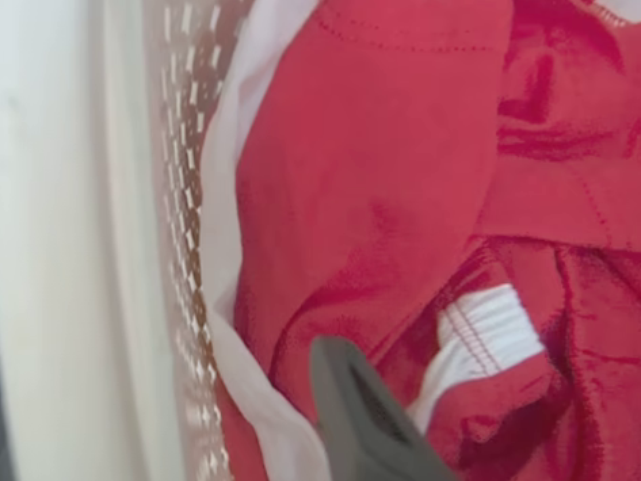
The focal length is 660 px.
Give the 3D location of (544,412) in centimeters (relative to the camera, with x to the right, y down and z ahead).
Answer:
(5.6, 4.4, 17.8)

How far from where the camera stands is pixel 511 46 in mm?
193

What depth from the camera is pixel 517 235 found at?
17.6 centimetres

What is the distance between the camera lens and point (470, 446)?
17.5 centimetres

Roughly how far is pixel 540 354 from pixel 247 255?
2.97 inches

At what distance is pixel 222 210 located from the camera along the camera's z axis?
0.159 metres

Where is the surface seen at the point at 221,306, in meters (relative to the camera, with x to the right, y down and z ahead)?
(-0.024, 0.016, 0.162)

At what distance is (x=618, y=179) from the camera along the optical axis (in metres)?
0.189

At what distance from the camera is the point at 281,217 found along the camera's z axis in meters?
0.168

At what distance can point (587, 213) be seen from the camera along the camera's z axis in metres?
0.183

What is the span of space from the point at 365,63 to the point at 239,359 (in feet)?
0.265

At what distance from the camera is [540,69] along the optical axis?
194 mm

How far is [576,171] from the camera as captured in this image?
18.7 centimetres

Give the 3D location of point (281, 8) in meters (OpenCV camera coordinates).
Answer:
(-0.009, -0.053, 0.160)
